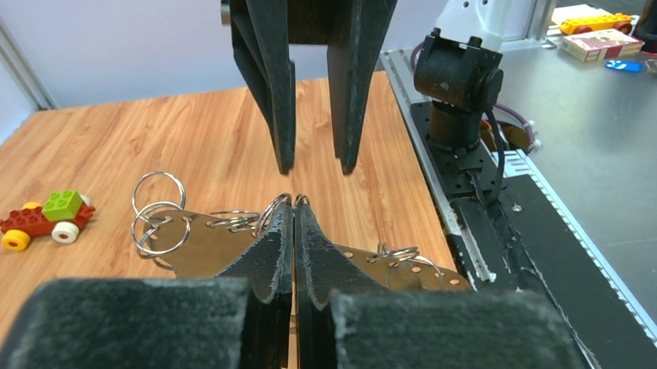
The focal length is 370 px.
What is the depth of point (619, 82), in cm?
56.5
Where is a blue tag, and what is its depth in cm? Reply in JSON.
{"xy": [623, 65], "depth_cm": 59.1}
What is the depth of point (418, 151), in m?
0.505
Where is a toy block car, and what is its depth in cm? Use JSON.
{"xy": [27, 224], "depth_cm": 45.7}
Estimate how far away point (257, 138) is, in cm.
57.9
